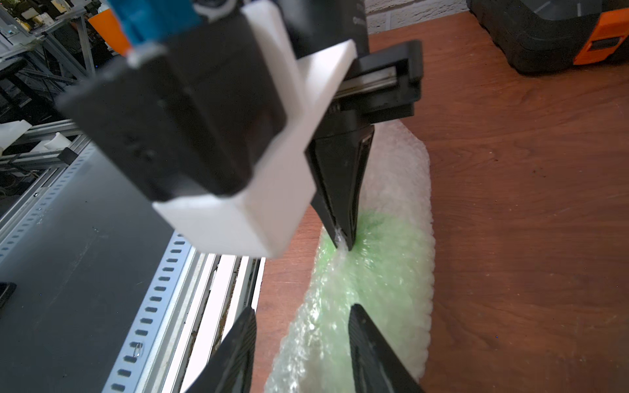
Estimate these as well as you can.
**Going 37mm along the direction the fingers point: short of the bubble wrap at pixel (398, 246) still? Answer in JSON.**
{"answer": true}

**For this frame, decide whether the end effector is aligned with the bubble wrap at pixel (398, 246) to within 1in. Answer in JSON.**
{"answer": false}

